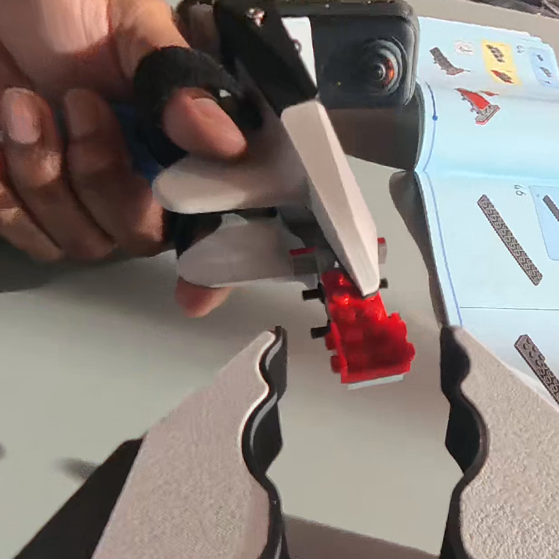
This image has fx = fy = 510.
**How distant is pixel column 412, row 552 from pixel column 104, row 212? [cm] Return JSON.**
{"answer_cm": 17.1}

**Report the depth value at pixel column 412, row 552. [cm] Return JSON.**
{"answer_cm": 17.1}

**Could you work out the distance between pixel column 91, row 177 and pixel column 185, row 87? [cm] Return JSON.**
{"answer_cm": 4.9}

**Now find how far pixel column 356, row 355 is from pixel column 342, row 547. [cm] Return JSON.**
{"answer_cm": 8.6}

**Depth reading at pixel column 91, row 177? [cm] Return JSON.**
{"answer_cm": 20.0}

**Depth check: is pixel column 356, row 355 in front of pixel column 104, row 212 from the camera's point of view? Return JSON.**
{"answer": true}

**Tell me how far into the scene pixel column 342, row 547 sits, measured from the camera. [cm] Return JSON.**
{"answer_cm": 17.2}

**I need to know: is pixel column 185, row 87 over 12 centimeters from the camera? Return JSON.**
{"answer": true}

